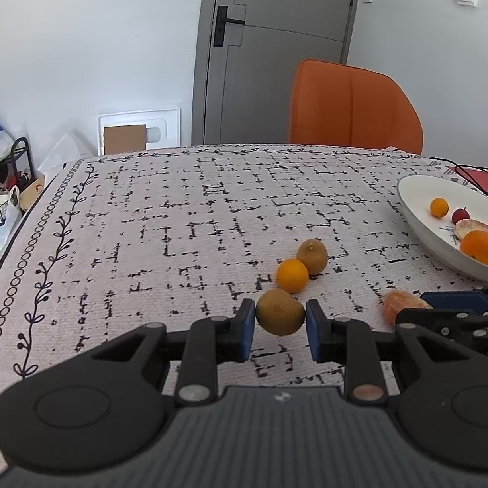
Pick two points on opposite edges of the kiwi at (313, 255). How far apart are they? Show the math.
True span ≈ 2.6 cm
Endpoints: (303, 242), (324, 268)
Span in the image = √((324 − 303)² + (268 − 242)²) = 33 px
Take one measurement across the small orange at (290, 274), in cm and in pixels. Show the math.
True span ≈ 2.3 cm
Endpoints: (278, 268), (306, 282)
Span in the image = √((306 − 278)² + (282 − 268)²) = 31 px
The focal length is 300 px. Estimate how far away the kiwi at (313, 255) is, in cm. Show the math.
Depth = focal length × true span ÷ span in the image = 300 × 2.6 ÷ 33 = 23.6 cm
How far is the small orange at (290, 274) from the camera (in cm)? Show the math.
Depth = focal length × true span ÷ span in the image = 300 × 2.3 ÷ 31 = 22.3 cm
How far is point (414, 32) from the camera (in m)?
1.030
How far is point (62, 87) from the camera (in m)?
1.100
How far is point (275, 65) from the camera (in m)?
1.462
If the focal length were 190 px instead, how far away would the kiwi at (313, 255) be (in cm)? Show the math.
Depth = focal length × true span ÷ span in the image = 190 × 2.6 ÷ 33 = 15.0 cm
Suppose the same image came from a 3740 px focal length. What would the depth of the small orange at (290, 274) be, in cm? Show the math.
Depth = focal length × true span ÷ span in the image = 3740 × 2.3 ÷ 31 = 277.5 cm
